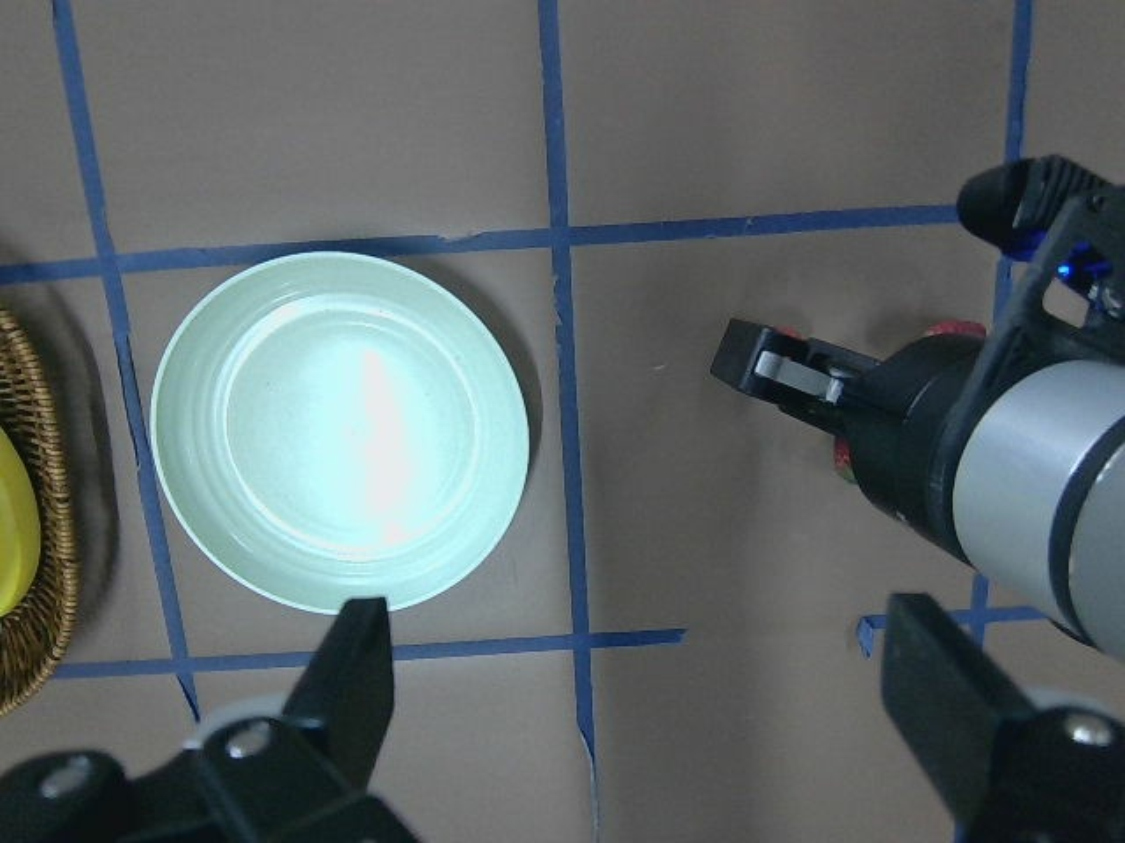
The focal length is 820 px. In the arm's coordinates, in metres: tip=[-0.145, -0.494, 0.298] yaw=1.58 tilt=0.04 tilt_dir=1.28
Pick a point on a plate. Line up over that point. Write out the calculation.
Plate: at (338, 417)
Going straight down, the gripper lands at: (589, 371)
Offset right in the image ≈ -0.137 m
Offset up in the image ≈ -0.022 m
Image right, in the arm's axes = (cos(yaw), sin(yaw)) = (cos(1.58), sin(1.58)) = (-0.009, 1.000)
Image up, in the arm's axes = (-sin(yaw), cos(yaw)) = (-1.000, -0.009)
Move = offset right * image right + offset up * image up = -0.137 * (-0.009, 1.000) + (-0.022) * (-1.000, -0.009) = (0.023, -0.137) m
Goal = tip + move = (-0.145, -0.494) + (0.023, -0.137) = (-0.122, -0.631) m
Distance to move = sqrt(0.023^2 + (-0.137)^2) = 0.139 m
Already lined up (within 0.02 m)? 0.139 >= 0.02, so no
